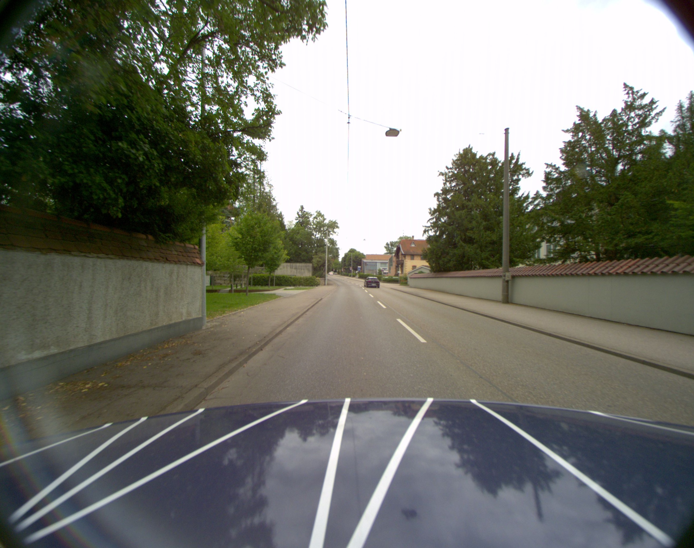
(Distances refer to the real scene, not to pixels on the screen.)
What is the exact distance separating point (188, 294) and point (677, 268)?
12550 mm

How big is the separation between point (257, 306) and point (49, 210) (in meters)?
7.58

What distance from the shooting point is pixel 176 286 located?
5465 millimetres

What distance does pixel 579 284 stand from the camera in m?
8.94

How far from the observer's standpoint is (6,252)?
9.09ft

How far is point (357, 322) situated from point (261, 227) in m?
10.9

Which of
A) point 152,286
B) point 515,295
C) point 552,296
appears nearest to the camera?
point 152,286

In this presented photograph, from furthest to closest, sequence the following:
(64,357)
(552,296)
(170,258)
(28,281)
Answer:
1. (552,296)
2. (170,258)
3. (64,357)
4. (28,281)

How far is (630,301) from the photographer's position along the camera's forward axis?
23.9 ft

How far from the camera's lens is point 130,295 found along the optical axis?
170 inches

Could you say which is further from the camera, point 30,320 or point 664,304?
point 664,304

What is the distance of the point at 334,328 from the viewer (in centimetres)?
798

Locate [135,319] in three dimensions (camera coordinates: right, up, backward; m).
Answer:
(-3.88, -0.77, -4.43)

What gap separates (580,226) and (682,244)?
269 cm

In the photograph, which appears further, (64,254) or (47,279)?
(64,254)

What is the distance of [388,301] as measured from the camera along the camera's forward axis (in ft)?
52.4

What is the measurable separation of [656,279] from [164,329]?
12392 millimetres

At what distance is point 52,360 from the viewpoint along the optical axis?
320 centimetres

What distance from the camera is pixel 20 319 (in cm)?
287

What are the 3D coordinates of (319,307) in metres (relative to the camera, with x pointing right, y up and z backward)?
(-1.55, -1.62, -12.94)

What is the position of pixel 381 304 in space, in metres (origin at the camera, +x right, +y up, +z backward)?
(1.92, -1.61, -14.12)

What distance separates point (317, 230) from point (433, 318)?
5321cm

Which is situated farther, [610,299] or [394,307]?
[394,307]
